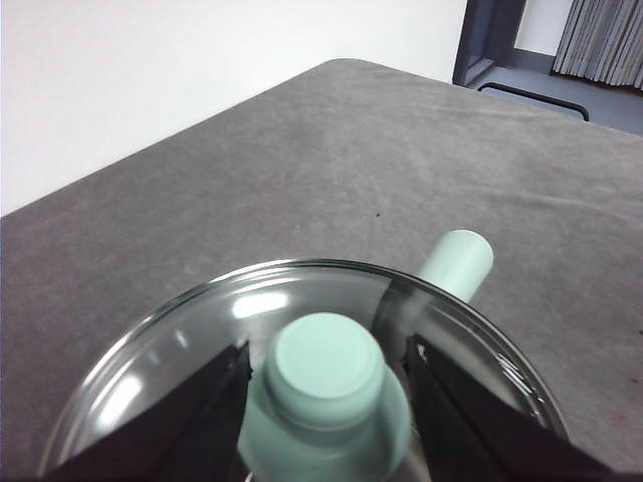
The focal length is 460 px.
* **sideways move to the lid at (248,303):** 3.4 centimetres left.
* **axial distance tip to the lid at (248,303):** 6.3 centimetres.
